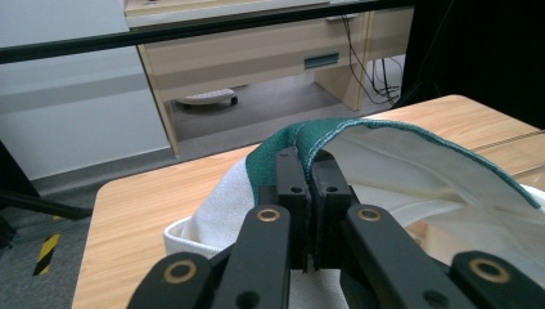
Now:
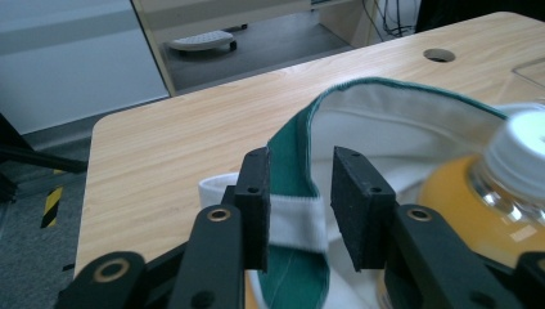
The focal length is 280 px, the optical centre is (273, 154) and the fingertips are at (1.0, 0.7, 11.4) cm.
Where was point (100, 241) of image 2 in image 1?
[92, 299]
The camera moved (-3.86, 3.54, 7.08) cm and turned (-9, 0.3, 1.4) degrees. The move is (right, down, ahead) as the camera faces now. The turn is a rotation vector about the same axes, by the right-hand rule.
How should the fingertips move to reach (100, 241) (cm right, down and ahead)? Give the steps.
Match in image 1: (92, 299)
Lens distortion: small, but the shift is too small to rely on once the turn is undone
Depth ≈ 26.5 cm
Right of the camera = (x − centre x) × depth ÷ focal length = (100 − 273) × 26.5 ÷ 280 = -16.4 cm
Down from the camera = (y − centre y) × depth ÷ focal length = (241 − 154) × 26.5 ÷ 280 = 8.2 cm
Offset = (right, down, depth) − fingertips = (-16.4, 8.2, 26.5) − (1.0, 0.7, 11.4) = (-17.4, 7.5, 15.1) cm
Is that point where the fingertips would close? no
